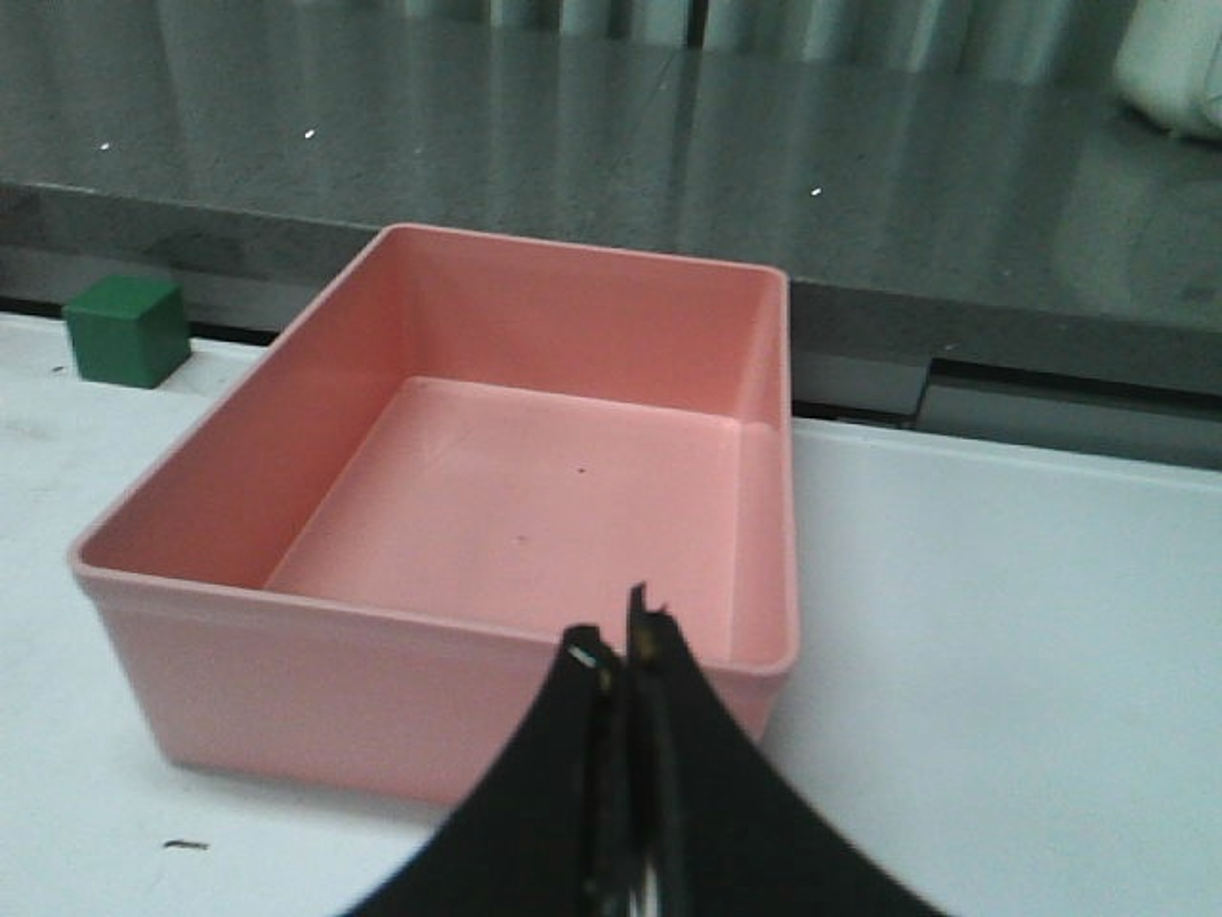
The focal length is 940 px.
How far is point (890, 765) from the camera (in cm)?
38.9
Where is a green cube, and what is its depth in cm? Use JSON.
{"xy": [128, 333], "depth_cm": 56.0}
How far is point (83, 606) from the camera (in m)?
0.429
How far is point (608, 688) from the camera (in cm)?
9.6
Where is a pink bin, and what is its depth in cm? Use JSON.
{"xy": [503, 430], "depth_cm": 56.3}
